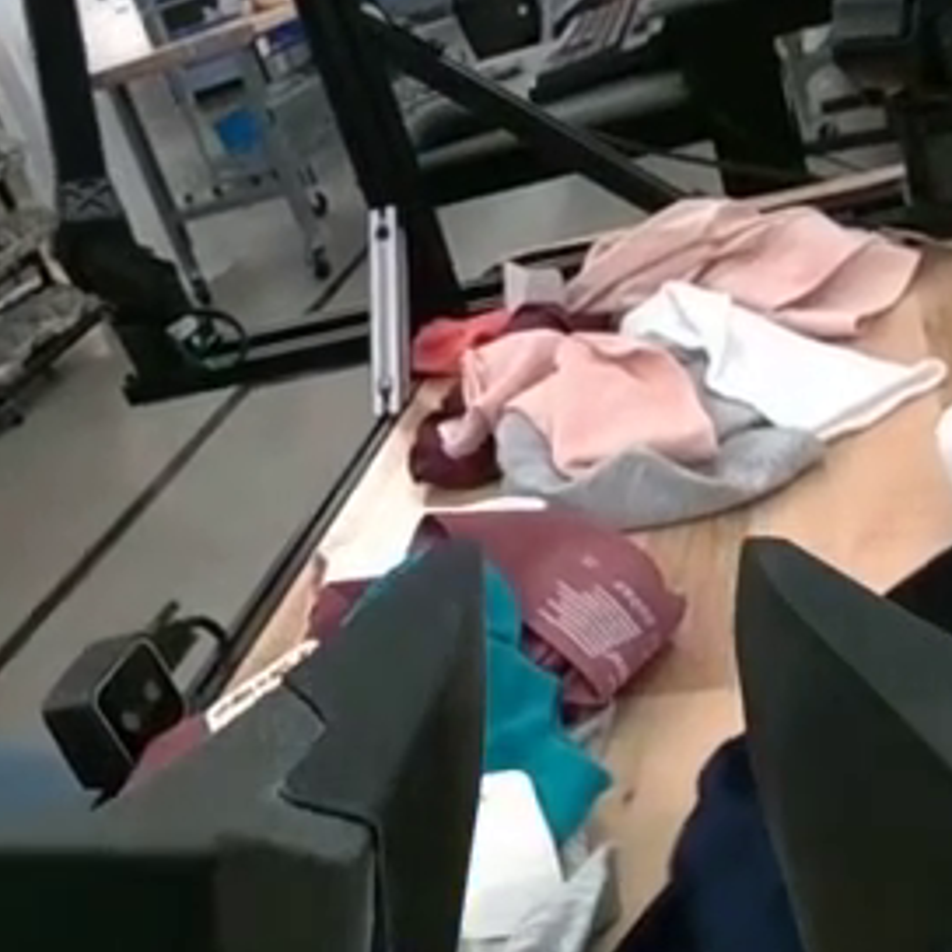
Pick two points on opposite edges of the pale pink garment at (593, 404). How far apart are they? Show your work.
True size ~ 12.1 cm
Edges: (467, 404), (701, 404)
Apparent size = 701 - 467 = 234 px
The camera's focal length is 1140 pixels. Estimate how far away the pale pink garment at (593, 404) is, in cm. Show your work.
Depth = focal length * true size / apparent size = 1140 * 12.1 / 234 = 58.9 cm
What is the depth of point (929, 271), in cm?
67.6
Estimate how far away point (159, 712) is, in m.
0.459
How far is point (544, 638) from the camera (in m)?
0.416
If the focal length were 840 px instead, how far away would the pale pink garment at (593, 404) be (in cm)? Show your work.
Depth = focal length * true size / apparent size = 840 * 12.1 / 234 = 43.4 cm
